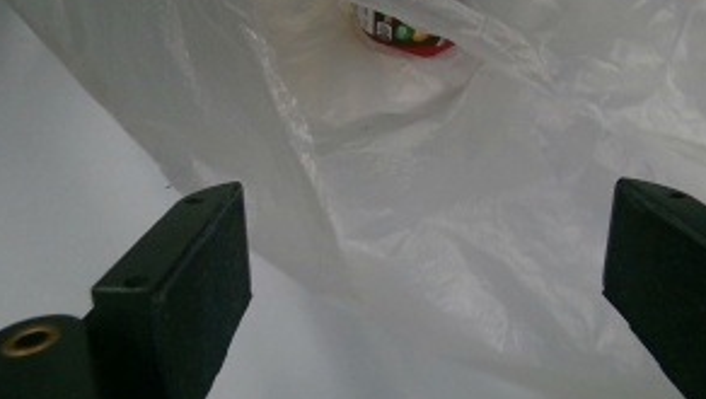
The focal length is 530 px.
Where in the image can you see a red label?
[404, 35]

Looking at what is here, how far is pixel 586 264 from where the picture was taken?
7.75 inches

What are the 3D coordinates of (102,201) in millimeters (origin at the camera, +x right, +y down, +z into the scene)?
(-99, 1, 215)

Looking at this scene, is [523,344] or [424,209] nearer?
[523,344]

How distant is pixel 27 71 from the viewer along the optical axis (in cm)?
26.1

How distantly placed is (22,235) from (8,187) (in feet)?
0.09

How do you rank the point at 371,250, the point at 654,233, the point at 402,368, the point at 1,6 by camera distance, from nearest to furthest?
1. the point at 654,233
2. the point at 402,368
3. the point at 371,250
4. the point at 1,6

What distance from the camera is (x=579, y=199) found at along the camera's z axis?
214mm

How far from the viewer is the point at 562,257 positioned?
0.20 meters

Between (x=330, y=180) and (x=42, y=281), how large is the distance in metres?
0.11

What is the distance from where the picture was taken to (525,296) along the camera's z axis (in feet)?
0.62

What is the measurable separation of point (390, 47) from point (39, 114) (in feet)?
0.54

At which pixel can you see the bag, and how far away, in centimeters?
(477, 187), 21.6 centimeters

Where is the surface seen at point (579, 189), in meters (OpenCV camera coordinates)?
(0.096, -0.004, 0.216)

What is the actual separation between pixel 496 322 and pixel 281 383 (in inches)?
2.98

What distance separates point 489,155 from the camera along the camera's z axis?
226mm

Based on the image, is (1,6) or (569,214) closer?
(569,214)

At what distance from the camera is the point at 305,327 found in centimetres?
18.3

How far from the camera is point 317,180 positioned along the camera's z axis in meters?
0.21
